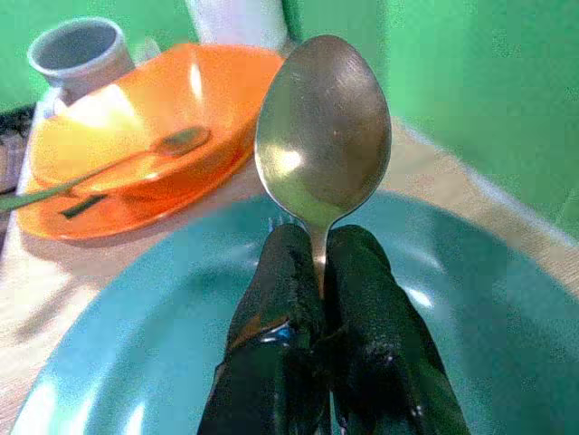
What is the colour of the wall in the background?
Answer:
Bright green
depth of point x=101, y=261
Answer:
about 0.238 m
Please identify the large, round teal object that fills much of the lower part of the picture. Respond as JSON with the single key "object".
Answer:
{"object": "plate"}
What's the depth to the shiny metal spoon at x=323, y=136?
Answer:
about 0.111 m
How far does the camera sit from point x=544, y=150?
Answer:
about 0.162 m
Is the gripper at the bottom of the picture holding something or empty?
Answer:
Holding something
